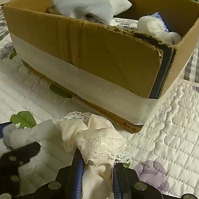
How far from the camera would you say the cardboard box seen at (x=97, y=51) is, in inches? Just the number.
4.5
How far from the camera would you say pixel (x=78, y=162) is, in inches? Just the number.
3.9
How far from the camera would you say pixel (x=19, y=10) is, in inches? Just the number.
5.3
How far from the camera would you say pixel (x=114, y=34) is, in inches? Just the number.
3.8
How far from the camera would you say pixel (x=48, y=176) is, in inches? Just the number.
5.9
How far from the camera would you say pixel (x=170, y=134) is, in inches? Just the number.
6.4
